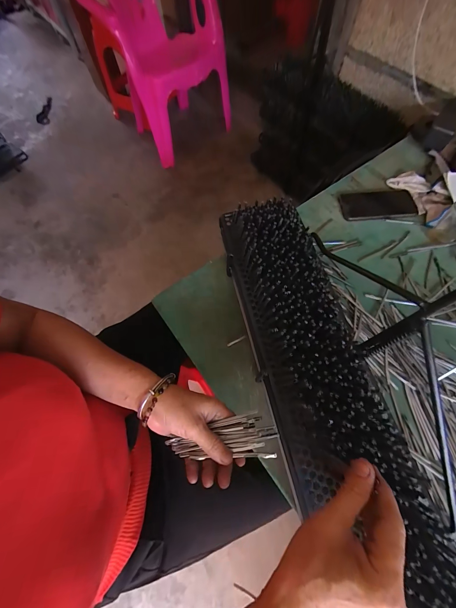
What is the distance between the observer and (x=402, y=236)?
21.59 inches

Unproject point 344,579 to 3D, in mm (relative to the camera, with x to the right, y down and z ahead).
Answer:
(83, 198, 181)

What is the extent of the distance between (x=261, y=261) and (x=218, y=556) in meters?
0.971

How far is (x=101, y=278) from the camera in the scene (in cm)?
125.8

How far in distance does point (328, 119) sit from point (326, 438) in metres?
1.209

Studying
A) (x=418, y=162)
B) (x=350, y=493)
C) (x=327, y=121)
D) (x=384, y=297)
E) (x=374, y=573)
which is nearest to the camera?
(x=374, y=573)

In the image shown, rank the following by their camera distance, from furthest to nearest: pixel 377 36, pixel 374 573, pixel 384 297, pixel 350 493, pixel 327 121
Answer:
pixel 327 121
pixel 377 36
pixel 384 297
pixel 350 493
pixel 374 573

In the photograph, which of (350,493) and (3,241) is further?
(3,241)

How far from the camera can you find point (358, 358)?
32.7 centimetres

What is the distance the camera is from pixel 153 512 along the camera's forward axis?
35.8 centimetres

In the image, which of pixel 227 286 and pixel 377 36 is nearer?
pixel 227 286

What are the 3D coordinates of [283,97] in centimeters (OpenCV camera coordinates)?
(20.9, -77.3, 94.5)

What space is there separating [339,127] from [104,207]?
1.293 meters

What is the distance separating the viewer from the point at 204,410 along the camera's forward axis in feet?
0.998

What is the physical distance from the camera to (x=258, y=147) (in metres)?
1.320

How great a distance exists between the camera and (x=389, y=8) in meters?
0.740

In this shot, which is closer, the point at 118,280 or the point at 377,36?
the point at 377,36

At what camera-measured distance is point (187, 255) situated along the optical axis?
4.061ft

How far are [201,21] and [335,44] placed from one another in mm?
818

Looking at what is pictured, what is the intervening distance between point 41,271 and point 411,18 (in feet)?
5.879

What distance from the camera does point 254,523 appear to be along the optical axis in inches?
16.50

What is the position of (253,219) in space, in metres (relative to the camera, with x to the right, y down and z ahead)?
(0.043, -0.140, 0.418)

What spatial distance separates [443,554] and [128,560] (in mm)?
368
